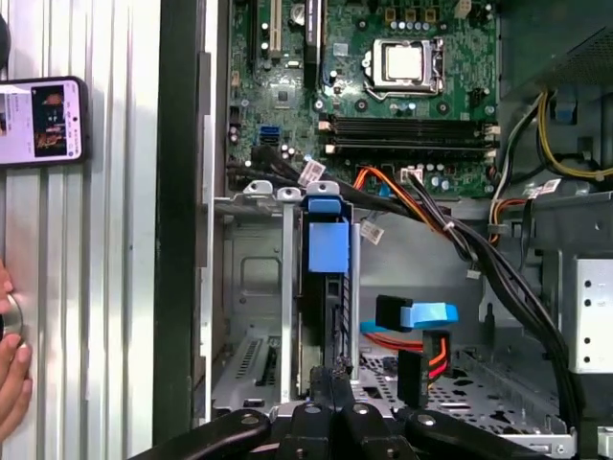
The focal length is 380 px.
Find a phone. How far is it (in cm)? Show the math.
Pixel: (43, 119)
Endpoints: (42, 78), (46, 163)
Apparent span = √((46 - 42)² + (163 - 78)²) = 85 px
Actual span ≈ 7.7 cm
Depth = focal length · actual span / apparent span = 380 · 7.7 / 85 = 34.4 cm
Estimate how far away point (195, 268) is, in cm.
18.5
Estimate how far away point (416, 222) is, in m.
0.360
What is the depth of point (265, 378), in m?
0.248
